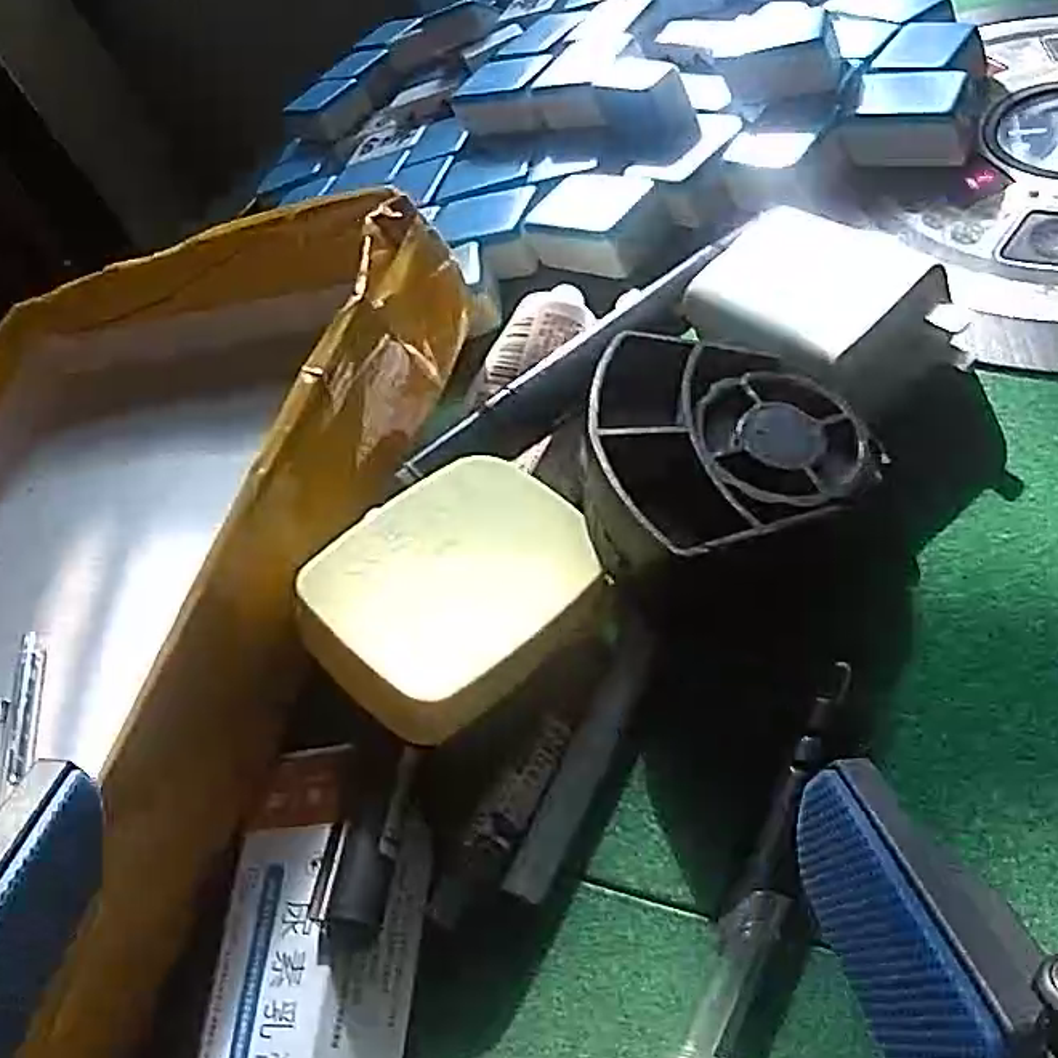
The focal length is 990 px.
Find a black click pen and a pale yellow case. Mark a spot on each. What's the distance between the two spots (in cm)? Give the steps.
Black click pen: pixel (691, 1047), depth ≈ 15.0 cm
Pale yellow case: pixel (452, 595), depth ≈ 20.4 cm
Offset across the image ≈ 8.6 cm
Depth offset = 20.4 - 15.0 = 5.4 cm
Total distance = √(offset across the image² + depth offset²) = √(8.6² + 5.4²) = 10.2 cm
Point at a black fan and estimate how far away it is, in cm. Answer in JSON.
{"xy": [734, 435], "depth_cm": 20.3}
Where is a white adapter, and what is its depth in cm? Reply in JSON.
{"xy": [805, 300], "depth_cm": 22.7}
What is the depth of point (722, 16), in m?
0.38
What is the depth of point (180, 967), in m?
0.20
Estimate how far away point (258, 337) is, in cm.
35.3
